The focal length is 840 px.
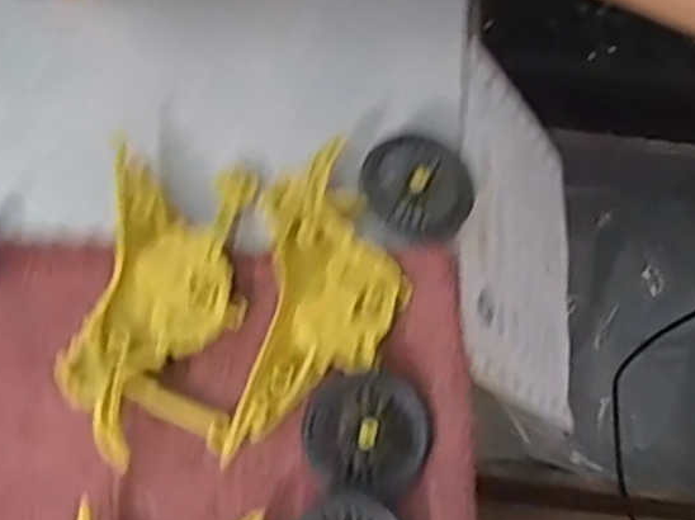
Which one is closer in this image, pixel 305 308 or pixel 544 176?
pixel 305 308

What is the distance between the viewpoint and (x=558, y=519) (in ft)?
3.08

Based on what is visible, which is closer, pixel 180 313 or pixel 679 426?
pixel 180 313

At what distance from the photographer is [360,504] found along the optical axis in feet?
0.79

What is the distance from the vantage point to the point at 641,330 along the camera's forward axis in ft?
3.02

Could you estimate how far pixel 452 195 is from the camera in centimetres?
28.3

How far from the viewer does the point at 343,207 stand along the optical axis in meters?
0.27

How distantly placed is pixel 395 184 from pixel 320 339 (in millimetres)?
58

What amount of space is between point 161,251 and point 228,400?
0.05 metres

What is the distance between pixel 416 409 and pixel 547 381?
9.6cm

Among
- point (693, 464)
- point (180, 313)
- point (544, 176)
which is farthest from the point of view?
point (693, 464)

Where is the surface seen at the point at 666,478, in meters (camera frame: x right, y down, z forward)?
(0.331, 0.227, 0.857)

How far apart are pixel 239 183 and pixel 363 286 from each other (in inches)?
2.18

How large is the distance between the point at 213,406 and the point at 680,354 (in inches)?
28.95

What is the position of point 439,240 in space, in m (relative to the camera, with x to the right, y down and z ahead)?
(0.030, -0.006, 0.277)

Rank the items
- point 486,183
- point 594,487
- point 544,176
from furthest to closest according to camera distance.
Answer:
1. point 594,487
2. point 544,176
3. point 486,183

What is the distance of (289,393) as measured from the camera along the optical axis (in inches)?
10.00

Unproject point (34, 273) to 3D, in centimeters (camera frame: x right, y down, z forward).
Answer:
(-10.1, 0.4, 27.5)

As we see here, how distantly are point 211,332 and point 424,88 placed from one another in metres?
0.12

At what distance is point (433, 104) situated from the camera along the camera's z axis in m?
0.31

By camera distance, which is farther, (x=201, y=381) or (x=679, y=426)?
(x=679, y=426)

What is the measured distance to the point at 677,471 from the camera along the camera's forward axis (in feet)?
2.81

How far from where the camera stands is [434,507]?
24.5 cm
